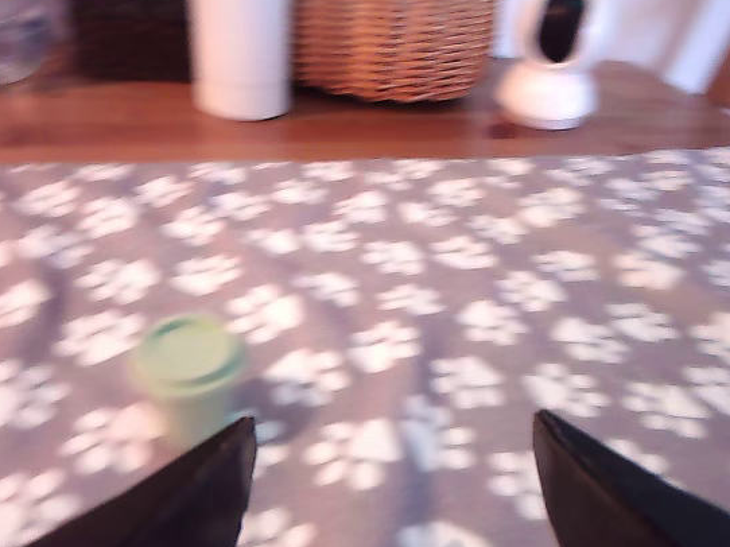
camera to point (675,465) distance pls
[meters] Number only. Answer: 0.238
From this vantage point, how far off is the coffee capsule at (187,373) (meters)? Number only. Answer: 0.194
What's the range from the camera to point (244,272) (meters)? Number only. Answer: 0.305
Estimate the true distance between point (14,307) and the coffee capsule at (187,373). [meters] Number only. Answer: 0.125
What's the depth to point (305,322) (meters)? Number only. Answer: 0.280
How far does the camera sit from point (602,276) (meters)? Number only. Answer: 0.346
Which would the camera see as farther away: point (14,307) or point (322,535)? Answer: point (14,307)
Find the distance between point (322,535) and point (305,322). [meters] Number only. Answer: 0.105
